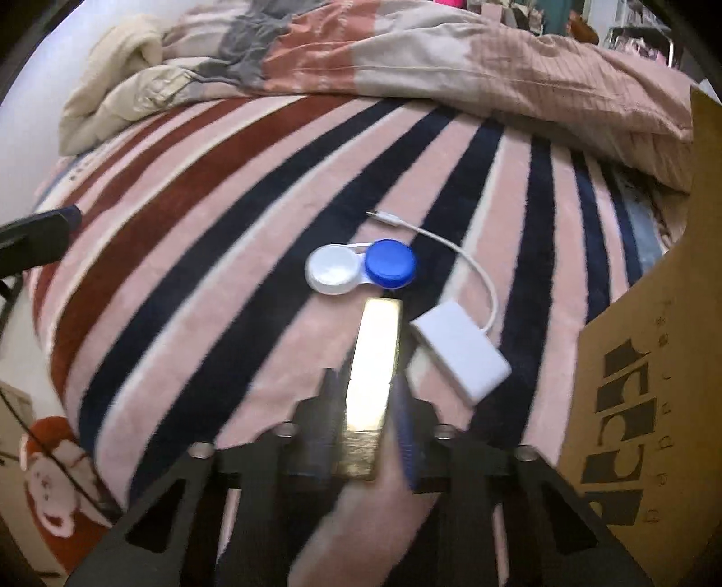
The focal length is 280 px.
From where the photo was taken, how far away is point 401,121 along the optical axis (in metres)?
0.265

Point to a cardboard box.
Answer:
[645, 361]

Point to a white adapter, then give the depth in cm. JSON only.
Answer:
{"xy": [462, 354], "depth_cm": 12.6}

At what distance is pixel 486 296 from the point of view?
6.10 inches

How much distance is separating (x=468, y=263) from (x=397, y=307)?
0.065m

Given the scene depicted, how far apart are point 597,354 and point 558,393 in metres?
0.033

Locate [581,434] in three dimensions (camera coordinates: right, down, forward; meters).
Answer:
(0.114, 0.065, 0.098)

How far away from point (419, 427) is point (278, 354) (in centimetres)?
8.2

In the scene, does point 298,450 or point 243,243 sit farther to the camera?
point 243,243

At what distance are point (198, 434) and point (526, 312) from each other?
0.649ft

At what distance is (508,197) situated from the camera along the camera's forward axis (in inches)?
7.96

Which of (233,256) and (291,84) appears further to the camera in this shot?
(291,84)

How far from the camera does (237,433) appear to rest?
0.116 m

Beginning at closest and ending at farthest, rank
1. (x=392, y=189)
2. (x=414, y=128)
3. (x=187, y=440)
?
1. (x=187, y=440)
2. (x=392, y=189)
3. (x=414, y=128)

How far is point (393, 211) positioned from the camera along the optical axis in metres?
0.186

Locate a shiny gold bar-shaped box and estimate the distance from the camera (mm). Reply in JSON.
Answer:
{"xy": [372, 375], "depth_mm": 122}

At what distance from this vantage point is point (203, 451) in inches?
2.55

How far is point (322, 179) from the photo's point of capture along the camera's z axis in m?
0.203

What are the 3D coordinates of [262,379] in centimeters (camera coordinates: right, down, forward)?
(-4.9, 3.6, 13.0)

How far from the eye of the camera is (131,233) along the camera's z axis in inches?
7.01
